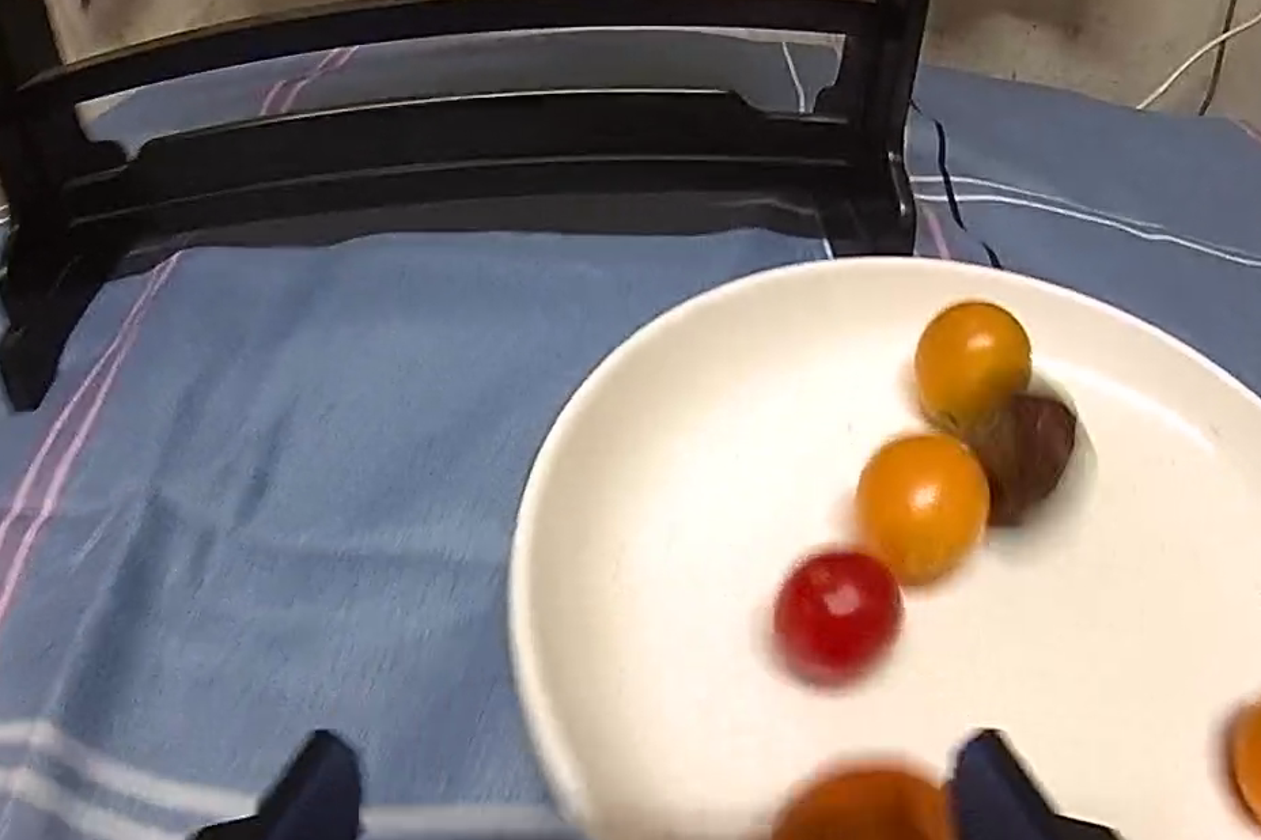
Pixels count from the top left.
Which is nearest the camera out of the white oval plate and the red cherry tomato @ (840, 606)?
The red cherry tomato
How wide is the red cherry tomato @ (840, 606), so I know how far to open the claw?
2.9 centimetres
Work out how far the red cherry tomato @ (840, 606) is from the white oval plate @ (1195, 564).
13.6 centimetres
